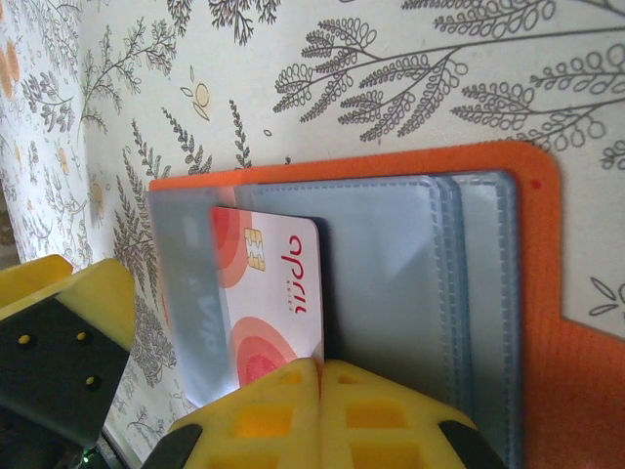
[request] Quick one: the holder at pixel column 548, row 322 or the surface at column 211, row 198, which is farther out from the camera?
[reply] surface at column 211, row 198
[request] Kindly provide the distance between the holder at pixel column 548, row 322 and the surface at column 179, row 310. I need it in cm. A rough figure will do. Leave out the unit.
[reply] 14
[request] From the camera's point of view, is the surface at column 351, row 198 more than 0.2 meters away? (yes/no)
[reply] No.
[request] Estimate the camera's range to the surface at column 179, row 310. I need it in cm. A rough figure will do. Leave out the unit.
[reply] 16
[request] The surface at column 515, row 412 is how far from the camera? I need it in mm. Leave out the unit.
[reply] 71
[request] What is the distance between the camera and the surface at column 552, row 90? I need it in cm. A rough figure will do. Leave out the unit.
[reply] 6
